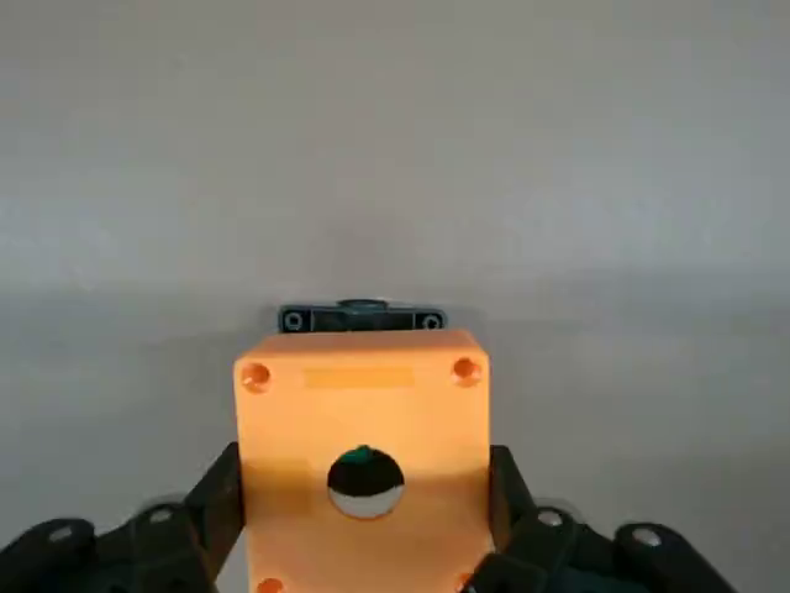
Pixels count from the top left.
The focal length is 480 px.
Query: Am I, at my fingertips, closer than 4.9 cm to the orange box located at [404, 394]?
A. Yes
B. No
Result: A
